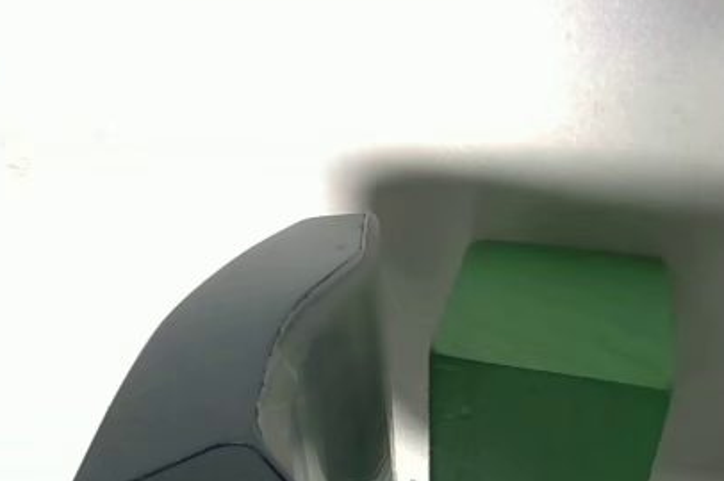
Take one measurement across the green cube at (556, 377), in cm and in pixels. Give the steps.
Actual size ~ 3.8 cm
Edges: (432, 360), (669, 394)
Size in pixels = sqrt((669 - 432)**2 + (394 - 360)**2) = 239 px
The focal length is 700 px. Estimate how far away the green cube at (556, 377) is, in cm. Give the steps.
Distance from the camera = focal length * actual size / size in pixels = 700 * 3.8 / 239 = 11.1 cm
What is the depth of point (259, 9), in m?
0.134
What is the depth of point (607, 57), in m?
0.120
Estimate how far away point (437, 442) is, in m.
0.128
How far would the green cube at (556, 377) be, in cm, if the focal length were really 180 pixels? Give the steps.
Distance from the camera = focal length * actual size / size in pixels = 180 * 3.8 / 239 = 2.9 cm
